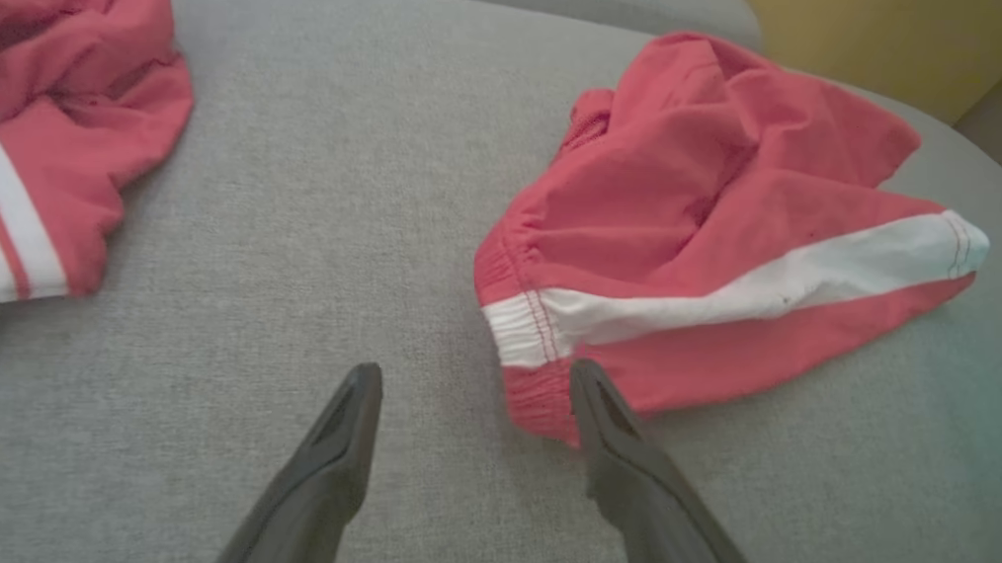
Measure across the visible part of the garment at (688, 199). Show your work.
Physical span ≈ 16.1 cm
Endpoints: (627, 68), (775, 383)
Span in pixels = √((775 − 627)² + (383 − 68)²) = 348 px
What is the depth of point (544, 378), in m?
0.14
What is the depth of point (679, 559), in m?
0.06
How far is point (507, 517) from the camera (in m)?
0.16
